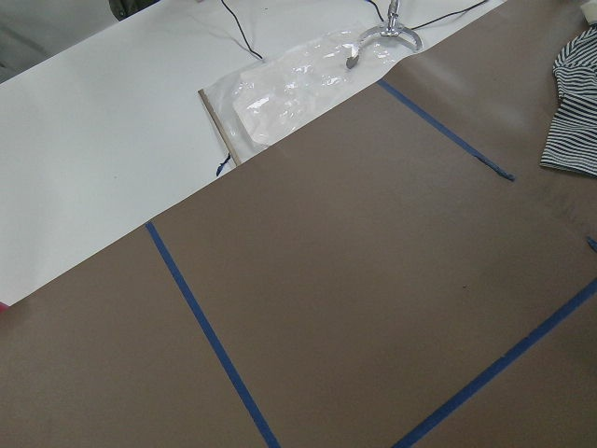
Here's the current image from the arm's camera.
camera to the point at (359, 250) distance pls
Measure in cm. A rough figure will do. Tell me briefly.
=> 52 cm, roughly.
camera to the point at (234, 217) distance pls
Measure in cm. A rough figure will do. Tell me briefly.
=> Roughly 57 cm from the viewpoint.
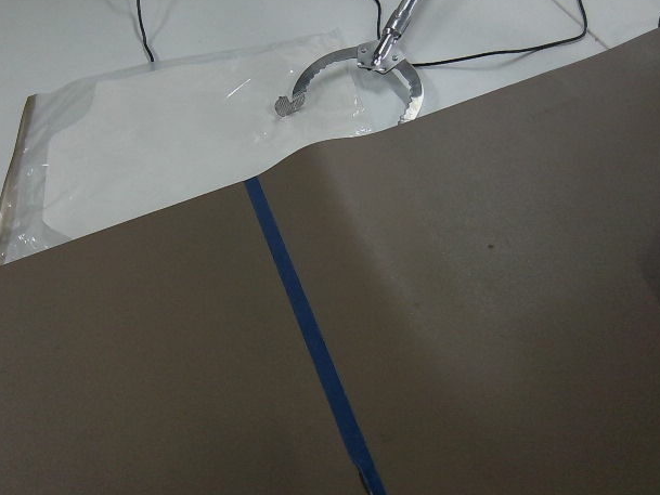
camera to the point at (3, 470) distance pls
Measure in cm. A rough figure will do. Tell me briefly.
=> 27 cm, roughly.
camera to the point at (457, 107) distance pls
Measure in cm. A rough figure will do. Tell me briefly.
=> Roughly 37 cm from the viewpoint.
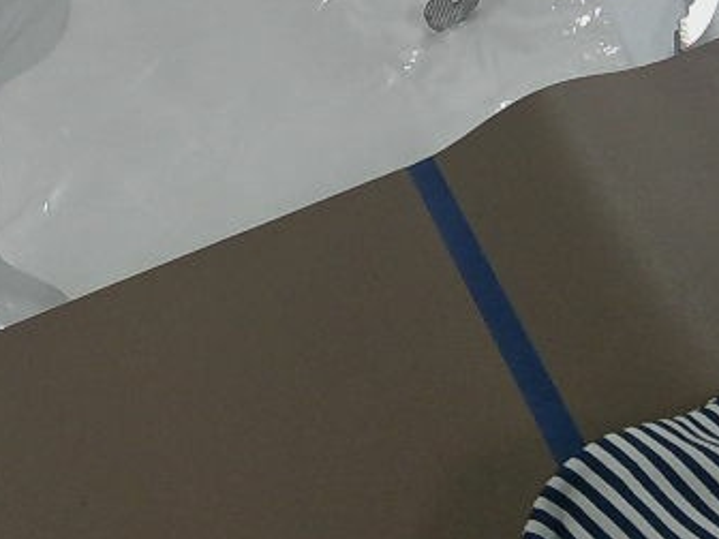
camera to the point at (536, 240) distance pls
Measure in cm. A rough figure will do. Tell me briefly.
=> 33 cm, roughly.
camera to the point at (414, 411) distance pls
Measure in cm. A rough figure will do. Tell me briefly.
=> Roughly 31 cm from the viewpoint.
